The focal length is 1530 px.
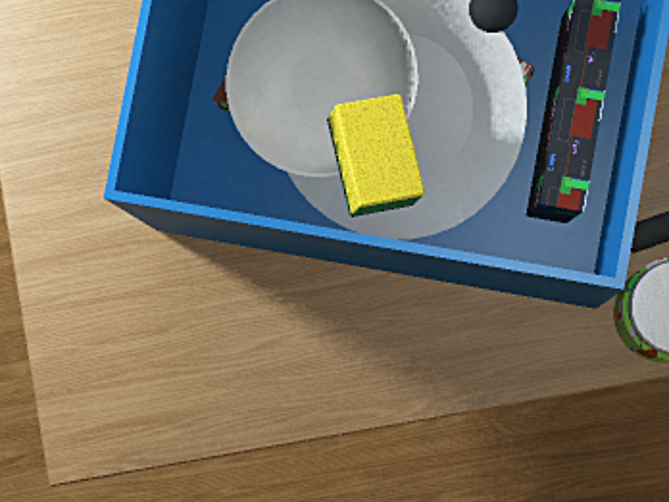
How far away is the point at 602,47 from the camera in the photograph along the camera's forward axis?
4.245ft

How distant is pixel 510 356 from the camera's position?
1.367 meters

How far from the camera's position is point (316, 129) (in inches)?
52.57

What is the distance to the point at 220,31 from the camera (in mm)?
1414

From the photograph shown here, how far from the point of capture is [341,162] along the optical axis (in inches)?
49.38

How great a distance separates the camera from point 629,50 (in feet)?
4.541

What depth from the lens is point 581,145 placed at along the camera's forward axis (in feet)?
4.221

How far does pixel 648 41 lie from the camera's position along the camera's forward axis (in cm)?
123.6

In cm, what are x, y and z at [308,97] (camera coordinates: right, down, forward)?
(-2.3, -13.4, 133.8)
